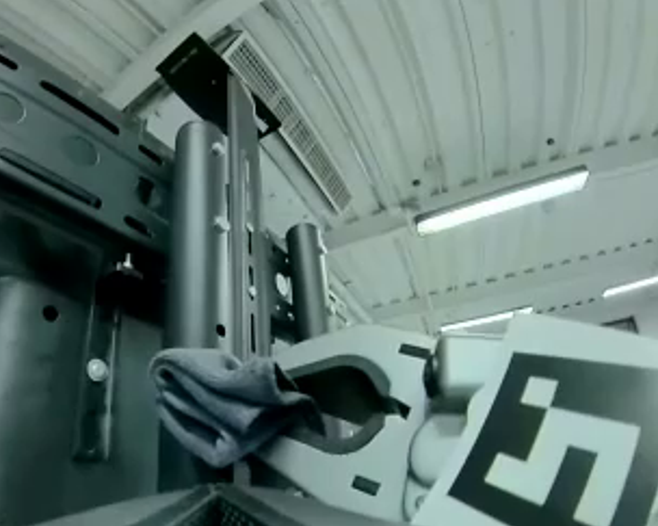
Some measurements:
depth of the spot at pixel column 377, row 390 Roughly 15.4 cm from the viewpoint.
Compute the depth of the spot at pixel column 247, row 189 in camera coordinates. The spot at pixel column 247, row 189 sits about 43.4 cm away.
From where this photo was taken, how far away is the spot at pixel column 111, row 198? Somewhere near 21.6 cm.
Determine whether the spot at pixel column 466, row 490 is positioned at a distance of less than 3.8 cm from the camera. no
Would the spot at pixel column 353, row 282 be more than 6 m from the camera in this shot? no
